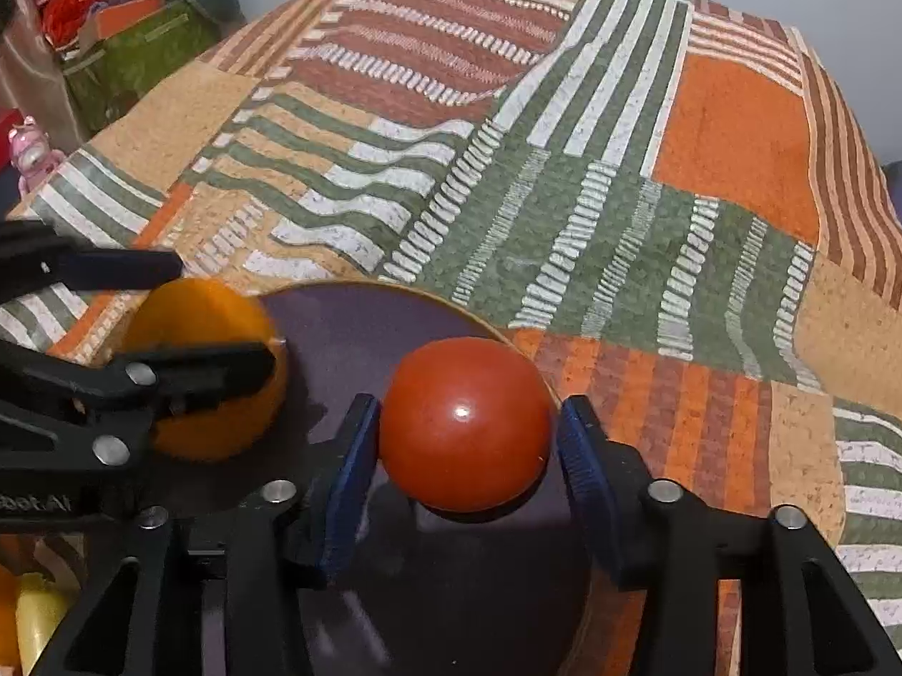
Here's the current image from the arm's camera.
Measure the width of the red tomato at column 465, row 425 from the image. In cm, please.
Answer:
About 4.3 cm.
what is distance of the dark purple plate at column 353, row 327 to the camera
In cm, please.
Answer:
16.1 cm or so.
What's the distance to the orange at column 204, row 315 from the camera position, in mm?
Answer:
127 mm, roughly.
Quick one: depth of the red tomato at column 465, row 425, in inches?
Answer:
The red tomato at column 465, row 425 sits about 3.8 in away.
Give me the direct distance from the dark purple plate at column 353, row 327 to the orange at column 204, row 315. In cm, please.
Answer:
Straight line: 5.5 cm.
